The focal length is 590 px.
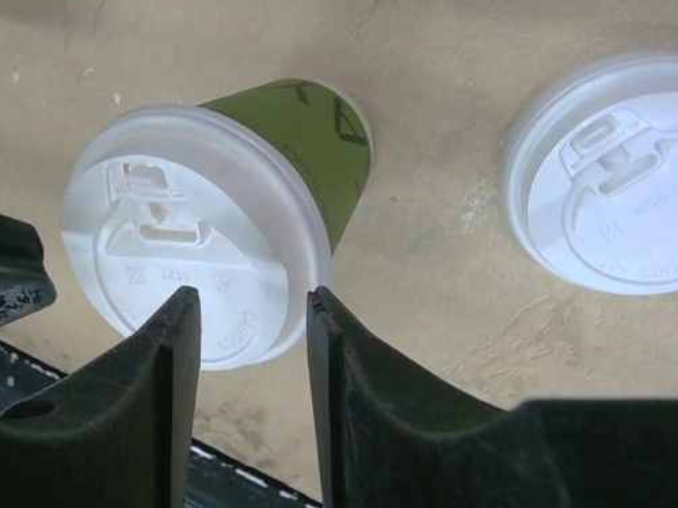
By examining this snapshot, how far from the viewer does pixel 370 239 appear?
28.7 cm

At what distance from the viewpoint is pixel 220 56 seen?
0.875 feet

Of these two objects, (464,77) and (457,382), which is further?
(457,382)

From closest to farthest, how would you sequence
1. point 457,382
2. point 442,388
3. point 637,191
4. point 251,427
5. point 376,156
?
point 442,388
point 637,191
point 376,156
point 457,382
point 251,427

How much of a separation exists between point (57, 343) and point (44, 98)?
19.0 cm

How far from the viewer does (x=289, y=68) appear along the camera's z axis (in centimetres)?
25.9

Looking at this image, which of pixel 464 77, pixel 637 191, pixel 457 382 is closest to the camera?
pixel 637 191

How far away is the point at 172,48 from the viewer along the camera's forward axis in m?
0.272

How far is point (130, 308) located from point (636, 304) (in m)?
0.204

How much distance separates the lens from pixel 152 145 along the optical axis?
15.8 centimetres

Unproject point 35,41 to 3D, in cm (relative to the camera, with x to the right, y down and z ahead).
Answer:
(-16.3, -11.5, 29.5)

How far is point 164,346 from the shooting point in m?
0.098

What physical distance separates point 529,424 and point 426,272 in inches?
9.89

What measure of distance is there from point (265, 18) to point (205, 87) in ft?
0.152

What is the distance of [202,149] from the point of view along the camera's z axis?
0.513ft

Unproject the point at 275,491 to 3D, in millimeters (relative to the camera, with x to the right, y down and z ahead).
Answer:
(-44, 161, 401)

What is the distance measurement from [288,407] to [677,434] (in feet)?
1.114

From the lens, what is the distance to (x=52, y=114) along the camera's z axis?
0.315 meters

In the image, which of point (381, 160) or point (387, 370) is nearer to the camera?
point (387, 370)

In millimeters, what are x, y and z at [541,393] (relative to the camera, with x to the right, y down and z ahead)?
(95, 66, 297)

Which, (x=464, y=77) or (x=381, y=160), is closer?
(x=464, y=77)

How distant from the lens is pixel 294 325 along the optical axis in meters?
0.175

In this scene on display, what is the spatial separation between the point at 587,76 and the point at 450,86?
51mm
